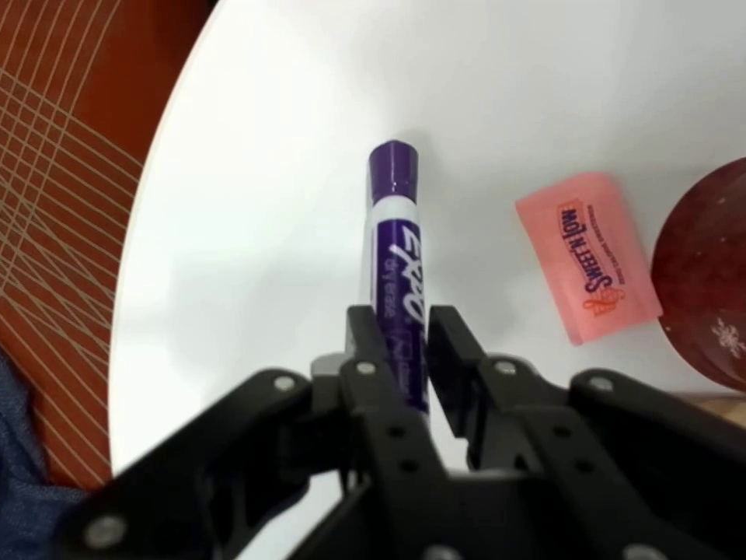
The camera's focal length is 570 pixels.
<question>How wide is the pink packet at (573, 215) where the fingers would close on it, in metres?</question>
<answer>0.036 m</answer>
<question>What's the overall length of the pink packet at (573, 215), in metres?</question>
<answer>0.061 m</answer>
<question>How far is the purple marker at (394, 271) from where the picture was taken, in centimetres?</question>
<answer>17.8 cm</answer>
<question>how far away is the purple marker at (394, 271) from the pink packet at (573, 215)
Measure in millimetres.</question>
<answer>89 mm</answer>
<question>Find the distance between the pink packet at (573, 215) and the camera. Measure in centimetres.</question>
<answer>21.9 cm</answer>
